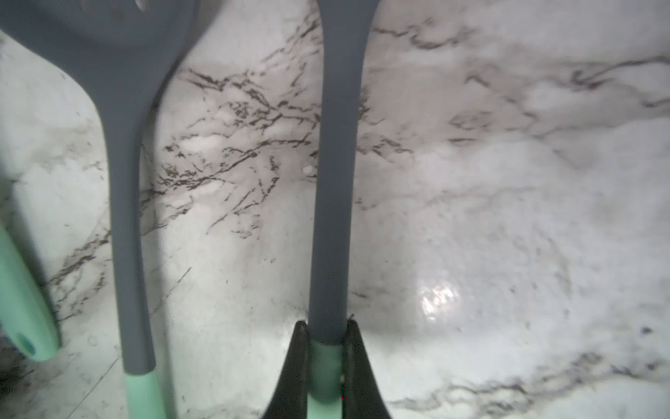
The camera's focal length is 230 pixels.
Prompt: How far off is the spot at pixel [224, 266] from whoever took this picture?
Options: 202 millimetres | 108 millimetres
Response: 108 millimetres

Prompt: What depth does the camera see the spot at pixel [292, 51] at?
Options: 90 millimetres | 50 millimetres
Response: 90 millimetres

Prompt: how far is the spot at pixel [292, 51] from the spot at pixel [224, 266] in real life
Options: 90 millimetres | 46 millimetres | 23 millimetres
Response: 90 millimetres

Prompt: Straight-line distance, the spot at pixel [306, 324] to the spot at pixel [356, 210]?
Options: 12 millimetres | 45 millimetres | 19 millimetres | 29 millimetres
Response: 45 millimetres

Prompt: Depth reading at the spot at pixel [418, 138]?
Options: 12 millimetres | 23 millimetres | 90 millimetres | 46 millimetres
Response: 90 millimetres

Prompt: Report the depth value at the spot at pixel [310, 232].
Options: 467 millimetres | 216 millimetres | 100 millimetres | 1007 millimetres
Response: 100 millimetres

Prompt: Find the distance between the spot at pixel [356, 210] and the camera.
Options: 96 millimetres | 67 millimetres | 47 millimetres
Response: 96 millimetres

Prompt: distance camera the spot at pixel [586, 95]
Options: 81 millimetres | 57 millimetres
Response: 81 millimetres

